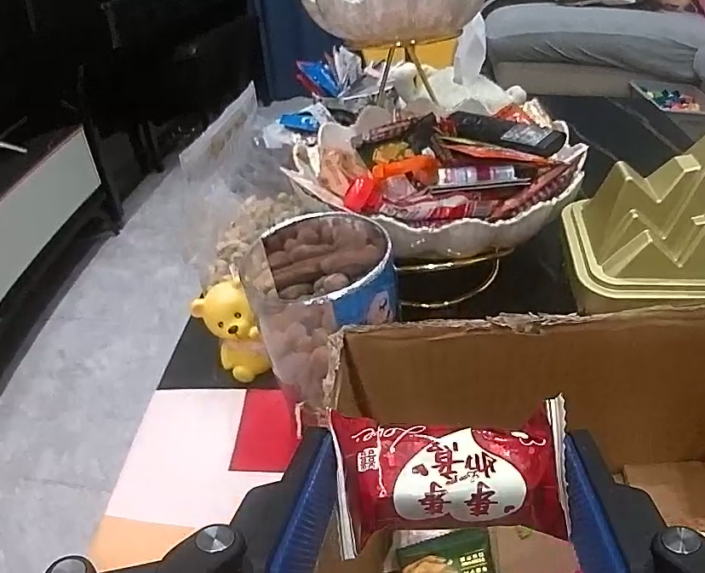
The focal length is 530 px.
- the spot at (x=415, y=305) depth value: 47.8 cm
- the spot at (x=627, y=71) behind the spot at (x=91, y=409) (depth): 50.7 cm
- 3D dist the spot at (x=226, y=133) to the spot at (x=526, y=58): 146.2 cm
